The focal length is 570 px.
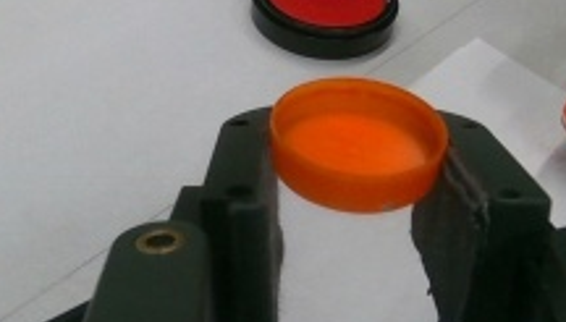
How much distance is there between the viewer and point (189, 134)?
0.222 m

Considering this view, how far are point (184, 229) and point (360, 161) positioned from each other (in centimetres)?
3.8

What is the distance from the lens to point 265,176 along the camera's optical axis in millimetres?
94

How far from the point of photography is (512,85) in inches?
10.13

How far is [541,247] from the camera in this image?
8.2 cm

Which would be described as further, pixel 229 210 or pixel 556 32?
pixel 556 32

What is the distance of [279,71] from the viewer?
0.821ft

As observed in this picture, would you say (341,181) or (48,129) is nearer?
(341,181)

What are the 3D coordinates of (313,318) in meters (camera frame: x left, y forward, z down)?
(-0.009, 0.174, 0.049)

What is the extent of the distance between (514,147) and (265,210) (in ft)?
0.579

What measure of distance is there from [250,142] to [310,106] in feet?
0.064

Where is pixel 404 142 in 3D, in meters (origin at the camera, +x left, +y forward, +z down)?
(-0.024, 0.110, -0.003)

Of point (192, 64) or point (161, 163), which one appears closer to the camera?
point (161, 163)

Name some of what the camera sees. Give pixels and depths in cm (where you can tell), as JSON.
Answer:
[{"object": "round orange cap", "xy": [357, 147], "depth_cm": 10.8}, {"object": "paper", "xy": [525, 147]}]

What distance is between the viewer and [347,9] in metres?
0.264

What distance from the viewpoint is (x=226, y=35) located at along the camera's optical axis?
0.868 feet

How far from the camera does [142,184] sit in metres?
0.204

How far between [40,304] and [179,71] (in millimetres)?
114
